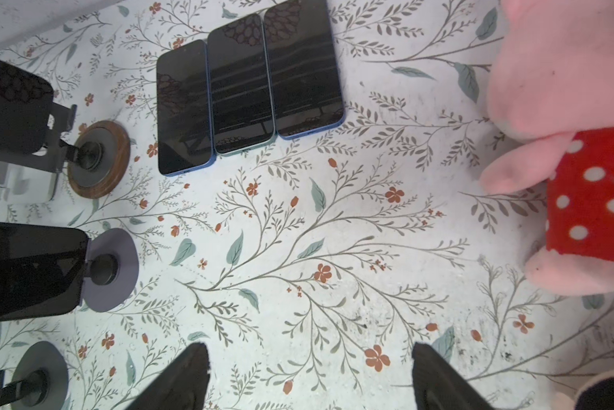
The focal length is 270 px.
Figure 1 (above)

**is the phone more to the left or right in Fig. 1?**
Left

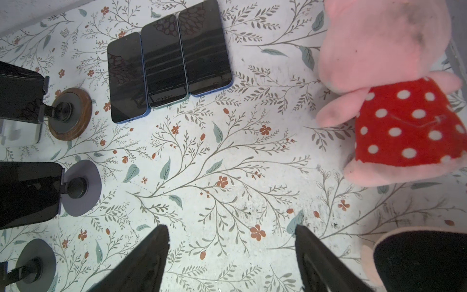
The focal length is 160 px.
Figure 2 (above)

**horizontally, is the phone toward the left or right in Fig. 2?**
Left

